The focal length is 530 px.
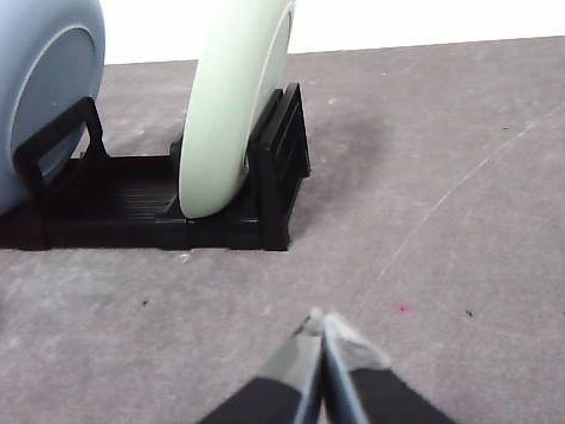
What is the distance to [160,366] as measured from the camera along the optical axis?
292 mm

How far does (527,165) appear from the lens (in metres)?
0.412

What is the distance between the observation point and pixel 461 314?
28.9 centimetres

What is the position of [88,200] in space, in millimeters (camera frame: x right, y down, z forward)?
(-157, -9, 449)

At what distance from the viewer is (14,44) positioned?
12.94 inches

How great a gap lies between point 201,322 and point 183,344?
0.058ft

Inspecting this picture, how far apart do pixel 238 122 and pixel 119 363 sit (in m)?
0.147

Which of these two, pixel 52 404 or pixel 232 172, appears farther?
pixel 232 172

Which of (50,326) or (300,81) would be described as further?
(300,81)

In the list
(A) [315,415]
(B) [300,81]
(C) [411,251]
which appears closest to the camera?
(A) [315,415]

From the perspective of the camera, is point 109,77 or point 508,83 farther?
point 109,77

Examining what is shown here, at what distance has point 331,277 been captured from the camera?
33.4 cm

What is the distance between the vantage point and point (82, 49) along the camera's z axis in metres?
0.411

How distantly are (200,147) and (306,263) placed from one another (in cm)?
10.7

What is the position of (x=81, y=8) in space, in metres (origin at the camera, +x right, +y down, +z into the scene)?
(-0.139, -0.141, 0.389)

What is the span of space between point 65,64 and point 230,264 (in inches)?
7.31

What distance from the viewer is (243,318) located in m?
0.315

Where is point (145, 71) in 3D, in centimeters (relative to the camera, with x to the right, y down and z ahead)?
(-18.9, -19.5, 76.6)

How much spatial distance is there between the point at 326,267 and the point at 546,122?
27.2 centimetres

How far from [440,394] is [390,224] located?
0.148 meters

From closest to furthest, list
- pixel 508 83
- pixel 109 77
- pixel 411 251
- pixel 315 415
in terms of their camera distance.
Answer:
pixel 315 415, pixel 411 251, pixel 508 83, pixel 109 77

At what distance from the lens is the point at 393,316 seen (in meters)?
0.296

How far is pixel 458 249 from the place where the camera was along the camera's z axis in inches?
13.31
